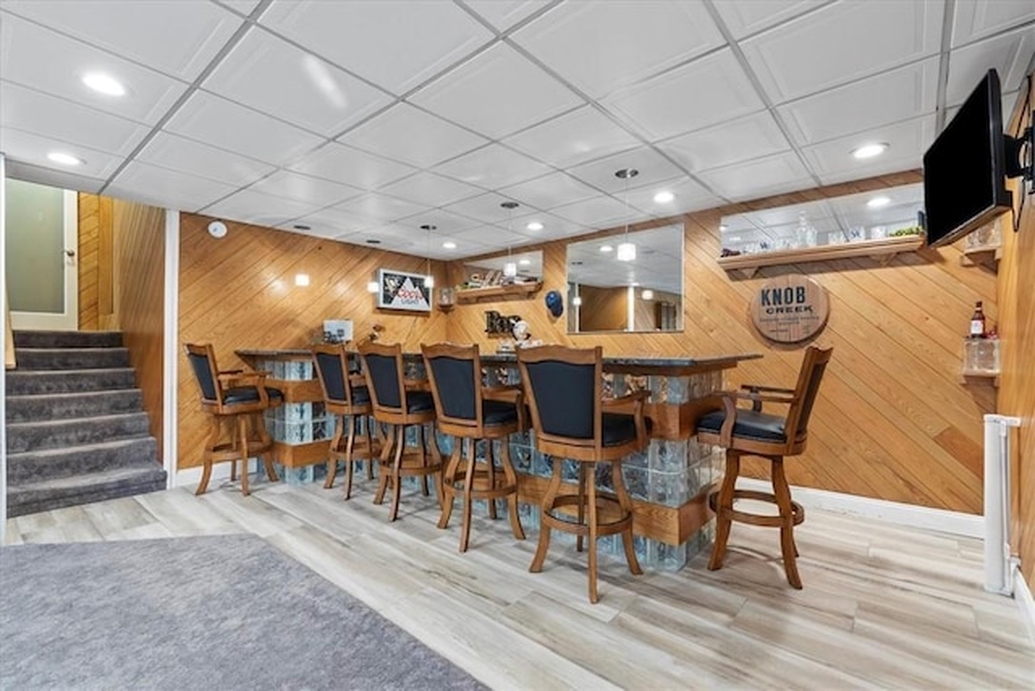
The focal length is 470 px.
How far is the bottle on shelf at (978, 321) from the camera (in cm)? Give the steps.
Edge pixels: (977, 300), (977, 338)
Physical size ≈ 23.5 cm
Size in pixels = 338 − 300 = 38 px
Depth = focal length × physical size / size in pixels = 470 × 23.5 / 38 = 290.7 cm
